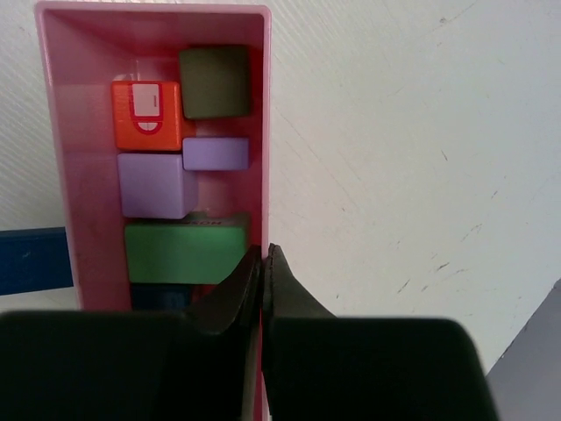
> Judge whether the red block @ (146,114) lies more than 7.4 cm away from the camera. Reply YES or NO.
YES.
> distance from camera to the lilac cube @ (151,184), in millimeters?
154 mm.
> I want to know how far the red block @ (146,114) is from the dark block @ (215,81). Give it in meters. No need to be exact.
0.03 m.
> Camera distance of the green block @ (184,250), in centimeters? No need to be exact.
16 cm.
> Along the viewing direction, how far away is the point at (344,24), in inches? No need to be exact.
8 in.
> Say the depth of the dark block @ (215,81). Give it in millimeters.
145 mm.
